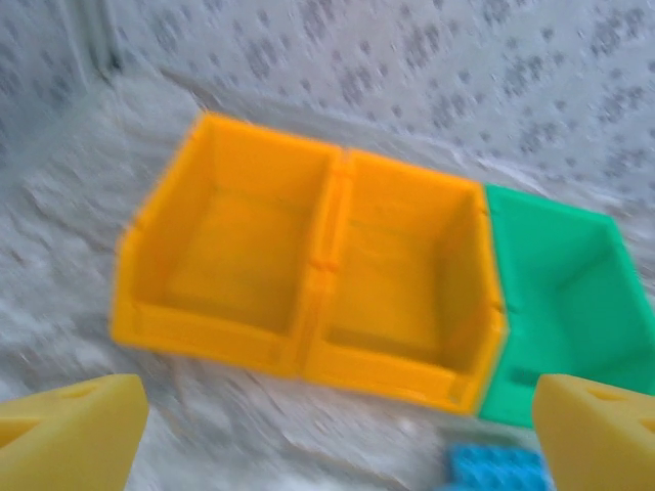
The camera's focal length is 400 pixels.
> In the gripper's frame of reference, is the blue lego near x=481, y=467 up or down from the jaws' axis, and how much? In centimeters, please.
16.9 down
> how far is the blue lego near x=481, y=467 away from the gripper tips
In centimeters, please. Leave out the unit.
21.9
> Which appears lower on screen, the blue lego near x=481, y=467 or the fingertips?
the blue lego near x=481, y=467
